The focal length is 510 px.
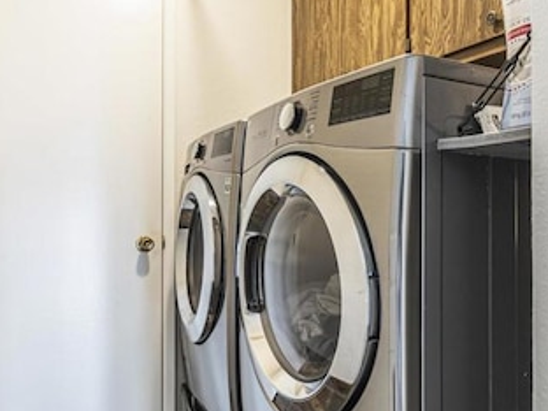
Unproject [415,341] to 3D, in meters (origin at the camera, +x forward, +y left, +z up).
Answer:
(0.80, -0.23, -0.22)

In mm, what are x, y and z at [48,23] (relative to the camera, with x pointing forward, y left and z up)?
(2014, 841, 678)

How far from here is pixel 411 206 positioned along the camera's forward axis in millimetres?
811

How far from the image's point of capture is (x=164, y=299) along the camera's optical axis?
7.03 feet

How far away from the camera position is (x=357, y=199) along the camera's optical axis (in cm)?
89

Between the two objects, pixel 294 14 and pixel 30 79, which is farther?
pixel 294 14

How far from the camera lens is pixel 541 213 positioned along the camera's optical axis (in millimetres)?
619

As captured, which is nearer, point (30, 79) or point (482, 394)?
point (482, 394)

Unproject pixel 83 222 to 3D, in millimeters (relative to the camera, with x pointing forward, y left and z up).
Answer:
(2039, 735, -69)

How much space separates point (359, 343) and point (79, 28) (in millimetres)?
1753

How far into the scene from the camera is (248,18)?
2392 millimetres

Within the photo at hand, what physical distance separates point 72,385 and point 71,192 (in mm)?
745

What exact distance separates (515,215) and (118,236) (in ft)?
5.20

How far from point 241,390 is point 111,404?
0.95 metres

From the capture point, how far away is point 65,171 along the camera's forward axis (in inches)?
79.6

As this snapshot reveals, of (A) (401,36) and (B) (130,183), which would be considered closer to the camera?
(A) (401,36)

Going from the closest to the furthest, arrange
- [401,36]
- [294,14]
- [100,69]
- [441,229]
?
[441,229] < [401,36] < [100,69] < [294,14]

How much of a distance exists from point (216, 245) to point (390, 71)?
0.81m

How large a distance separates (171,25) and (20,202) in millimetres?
938

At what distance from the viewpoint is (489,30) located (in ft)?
4.72

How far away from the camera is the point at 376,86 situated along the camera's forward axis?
896mm

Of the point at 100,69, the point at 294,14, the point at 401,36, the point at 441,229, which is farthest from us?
the point at 294,14

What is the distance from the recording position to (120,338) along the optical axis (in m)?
2.08
